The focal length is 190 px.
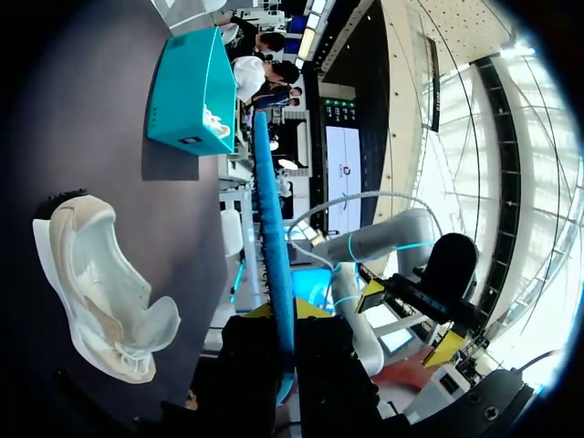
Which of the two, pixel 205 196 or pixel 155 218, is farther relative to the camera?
pixel 205 196

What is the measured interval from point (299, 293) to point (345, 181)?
6108mm

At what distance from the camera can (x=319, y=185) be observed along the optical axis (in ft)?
23.565

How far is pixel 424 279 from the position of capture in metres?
0.198

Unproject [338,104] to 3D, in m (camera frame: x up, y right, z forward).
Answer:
(4.623, 1.864, 6.310)

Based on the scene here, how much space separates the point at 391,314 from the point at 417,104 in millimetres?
5835

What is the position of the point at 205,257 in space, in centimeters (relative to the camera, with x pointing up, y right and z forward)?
(-13.6, -33.5, 70.9)

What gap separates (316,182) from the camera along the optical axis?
23.512 feet

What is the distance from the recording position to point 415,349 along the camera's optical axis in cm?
206.6

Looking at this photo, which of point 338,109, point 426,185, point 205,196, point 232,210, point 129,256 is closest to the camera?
point 129,256

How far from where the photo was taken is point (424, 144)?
4534 mm

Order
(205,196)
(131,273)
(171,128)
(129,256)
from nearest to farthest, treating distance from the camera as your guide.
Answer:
(131,273) → (129,256) → (171,128) → (205,196)

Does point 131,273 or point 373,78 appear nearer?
point 131,273

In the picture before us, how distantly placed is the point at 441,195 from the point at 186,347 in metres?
6.230

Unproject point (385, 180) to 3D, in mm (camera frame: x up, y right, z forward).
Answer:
(1490, 3283, 5956)

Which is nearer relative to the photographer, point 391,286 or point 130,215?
point 391,286

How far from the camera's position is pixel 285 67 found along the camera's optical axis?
3.697ft

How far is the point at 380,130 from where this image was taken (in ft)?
18.482

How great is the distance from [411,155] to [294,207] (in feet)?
15.510

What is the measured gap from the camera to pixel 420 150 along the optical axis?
4.744 metres

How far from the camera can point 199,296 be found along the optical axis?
0.592 metres

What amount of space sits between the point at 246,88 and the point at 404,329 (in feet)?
12.686

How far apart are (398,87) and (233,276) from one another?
7.474 meters
